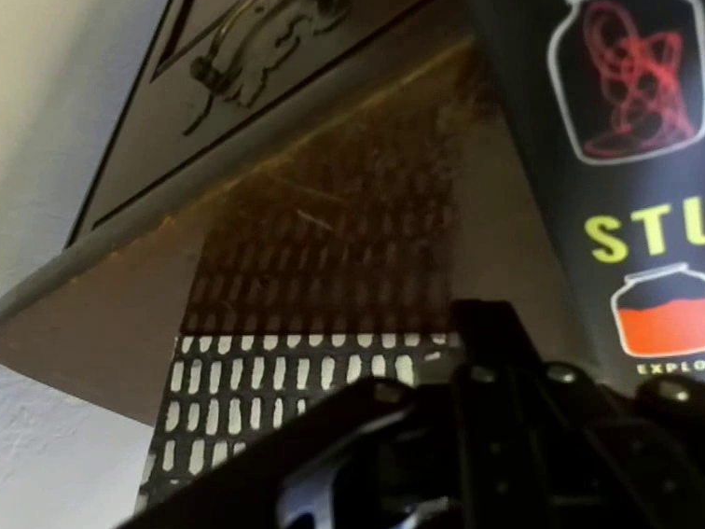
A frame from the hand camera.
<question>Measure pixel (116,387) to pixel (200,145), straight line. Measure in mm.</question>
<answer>I'd say 137 mm.</answer>
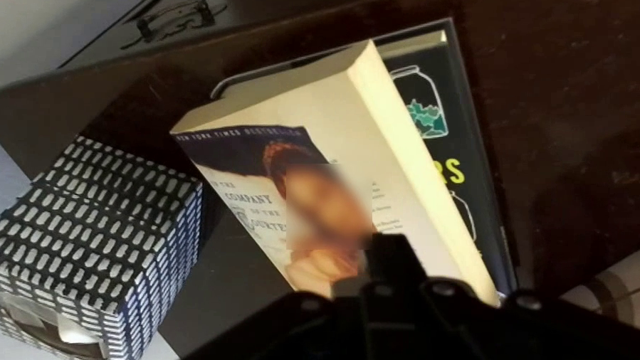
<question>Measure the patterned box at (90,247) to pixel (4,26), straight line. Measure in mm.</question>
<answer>I'd say 535 mm.</answer>
